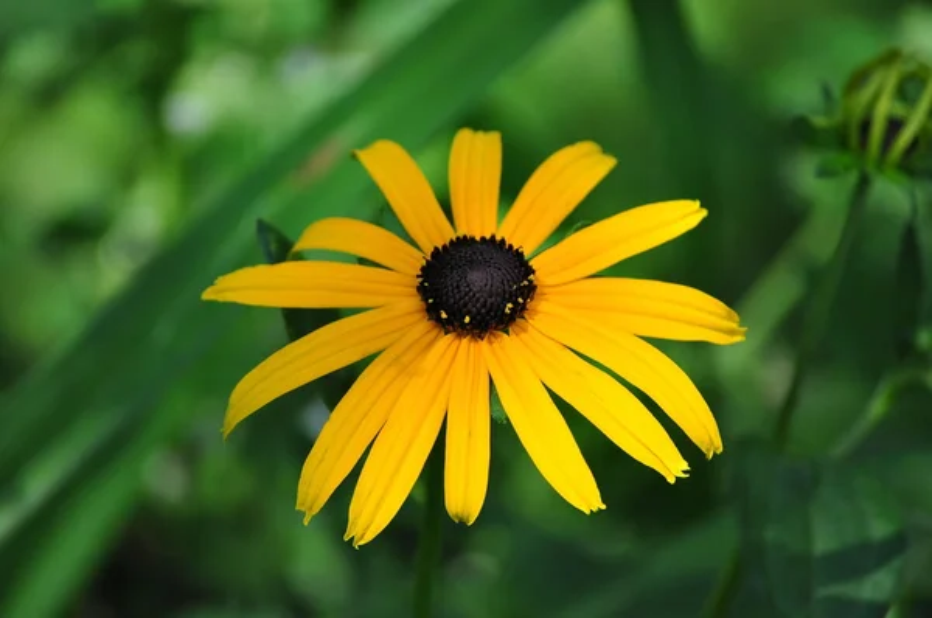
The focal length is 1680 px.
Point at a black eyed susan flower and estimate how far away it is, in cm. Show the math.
Pixel: (483, 334)
Endpoints: (236, 385), (726, 306)
Apparent span = √((726 − 236)² + (385 − 306)²) = 496 px
Physical span ≈ 6.7 cm
Depth = focal length × physical span ÷ apparent span = 1680 × 6.7 ÷ 496 = 22.7 cm
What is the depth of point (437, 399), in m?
0.22
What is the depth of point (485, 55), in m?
0.34
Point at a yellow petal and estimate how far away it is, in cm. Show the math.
Pixel: (312, 286)
Endpoints: (204, 291), (417, 286)
Apparent span = √((417 − 204)² + (291 − 286)²) = 213 px
Physical span ≈ 2.9 cm
Depth = focal length × physical span ÷ apparent span = 1680 × 2.9 ÷ 213 = 22.9 cm
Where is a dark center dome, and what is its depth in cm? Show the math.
Pixel: (476, 284)
Endpoints: (418, 291), (533, 278)
Apparent span = √((533 − 418)² + (291 − 278)²) = 116 px
Physical span ≈ 1.6 cm
Depth = focal length × physical span ÷ apparent span = 1680 × 1.6 ÷ 116 = 23.2 cm
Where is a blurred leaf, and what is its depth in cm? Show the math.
Pixel: (907, 288)
Endpoints: (904, 357), (914, 196)
Apparent span = √((914 − 904)² + (357 − 196)²) = 161 px
Physical span ≈ 2.5 cm
Depth = focal length × physical span ÷ apparent span = 1680 × 2.5 ÷ 161 = 26.1 cm
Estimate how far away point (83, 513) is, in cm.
31.5
